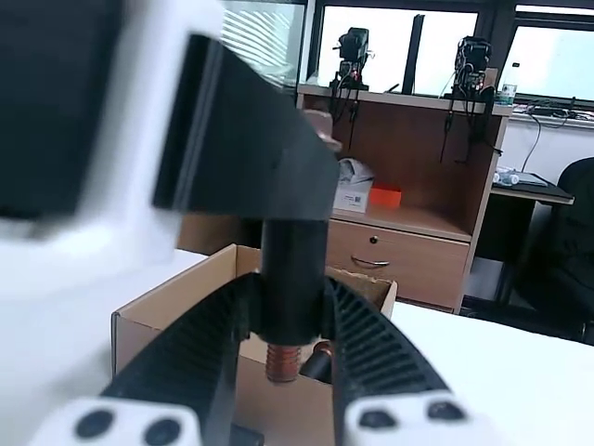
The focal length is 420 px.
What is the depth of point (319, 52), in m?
2.00
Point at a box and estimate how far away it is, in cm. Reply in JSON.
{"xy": [351, 197], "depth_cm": 120.2}
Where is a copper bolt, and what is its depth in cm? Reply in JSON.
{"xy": [283, 360], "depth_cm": 12.5}
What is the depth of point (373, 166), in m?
1.37
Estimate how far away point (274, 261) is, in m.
0.12
